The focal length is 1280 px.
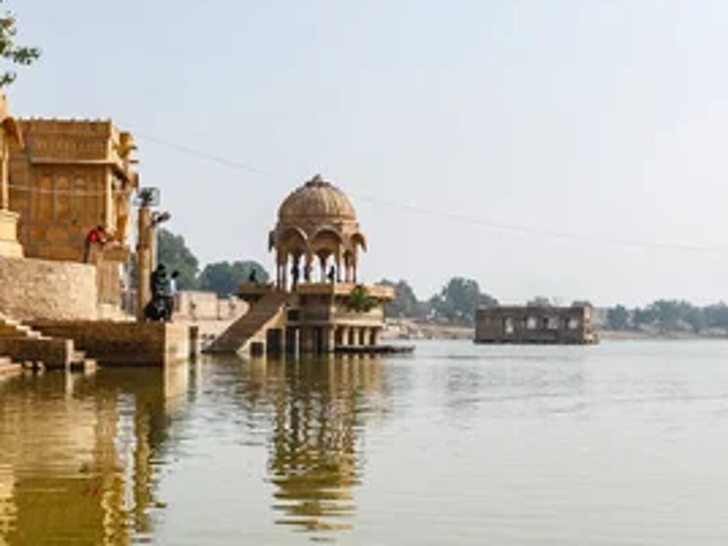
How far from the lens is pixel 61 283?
3722 cm

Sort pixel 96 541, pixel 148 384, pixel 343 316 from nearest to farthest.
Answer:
pixel 96 541, pixel 148 384, pixel 343 316

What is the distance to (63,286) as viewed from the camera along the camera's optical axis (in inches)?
1471

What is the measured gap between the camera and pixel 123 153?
48.9m

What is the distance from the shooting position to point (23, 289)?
36.1 m

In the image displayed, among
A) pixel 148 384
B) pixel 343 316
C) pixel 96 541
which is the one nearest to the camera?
pixel 96 541

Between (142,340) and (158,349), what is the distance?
54 cm

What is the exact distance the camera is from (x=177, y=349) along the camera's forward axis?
38144 mm

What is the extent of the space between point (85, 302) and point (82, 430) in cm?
2269

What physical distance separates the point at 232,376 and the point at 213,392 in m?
8.25

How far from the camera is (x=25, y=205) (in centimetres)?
4530

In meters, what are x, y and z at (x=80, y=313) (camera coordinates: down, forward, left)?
(1.22, 38.56, 8.41)

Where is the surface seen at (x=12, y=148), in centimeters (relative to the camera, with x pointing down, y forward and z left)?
(-419, 4397, 1180)

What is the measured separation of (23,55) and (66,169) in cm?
1652

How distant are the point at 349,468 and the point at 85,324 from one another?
23.8 m

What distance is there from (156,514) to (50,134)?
37.3 metres

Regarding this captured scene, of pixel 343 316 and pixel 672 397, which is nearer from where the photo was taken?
pixel 672 397

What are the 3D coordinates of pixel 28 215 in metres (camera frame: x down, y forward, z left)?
(-1.97, 45.34, 11.63)

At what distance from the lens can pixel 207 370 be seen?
38.9 metres

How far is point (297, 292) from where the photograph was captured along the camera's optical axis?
196ft

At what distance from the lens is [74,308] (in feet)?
125

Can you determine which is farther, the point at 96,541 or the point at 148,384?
the point at 148,384
